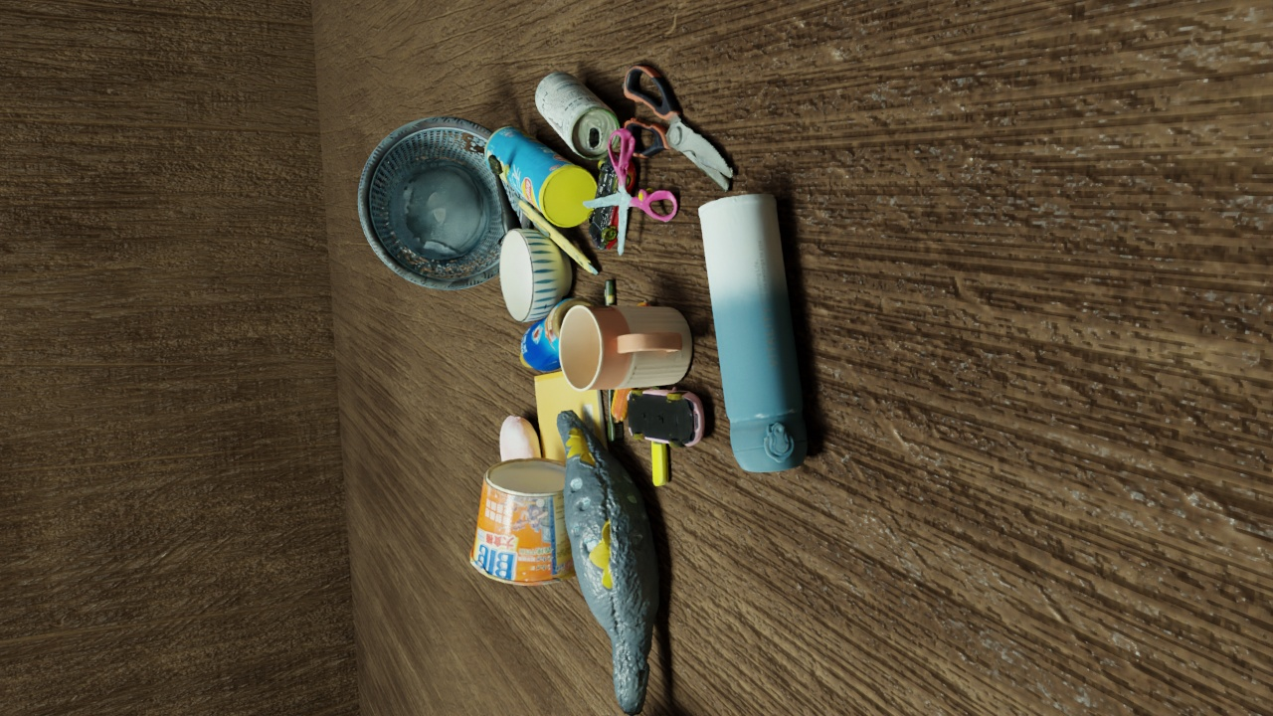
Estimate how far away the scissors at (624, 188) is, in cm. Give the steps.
Edges: (624, 126), (624, 252)
True size across the view ≈ 12.8 cm
Size in pixels = 252 − 126 = 126 px
Focal length ≈ 910 px
Distance from the camera = focal length × true size ÷ size in pixels = 910 × 12.8 ÷ 126 = 92.4 cm
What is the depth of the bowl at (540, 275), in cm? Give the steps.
Edges: (532, 229), (532, 322)
True size across the view ≈ 11.7 cm
Size in pixels = 322 − 229 = 93 px
Distance from the camera = focal length × true size ÷ size in pixels = 910 × 11.7 ÷ 93 = 114.5 cm
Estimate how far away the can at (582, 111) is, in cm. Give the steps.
Edges: (535, 90), (607, 154)
True size across the view ≈ 10.5 cm
Size in pixels = √((607 − 535)² + (154 − 90)²) = 96 px
Distance from the camera = focal length × true size ÷ size in pixels = 910 × 10.5 ÷ 96 = 99.5 cm
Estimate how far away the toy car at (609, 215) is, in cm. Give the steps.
Edges: (631, 163), (614, 248)
True size across the view ≈ 9.4 cm
Size in pixels = √((631 − 614)² + (248 − 163)²) = 87 px
Distance from the camera = focal length × true size ÷ size in pixels = 910 × 9.4 ÷ 87 = 98.3 cm
